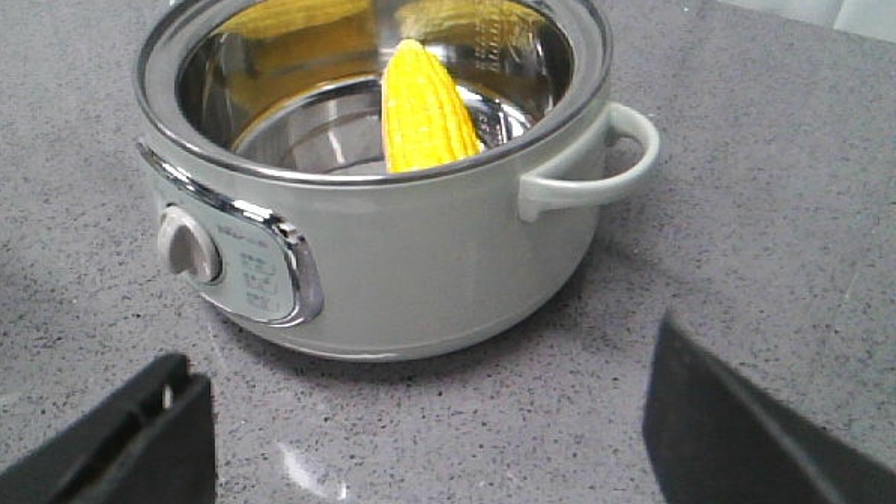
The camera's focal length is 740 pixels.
How far away along the pointing direction is the corn at (426, 115) from the gripper fingertips in inches? Number only. Answer: 11
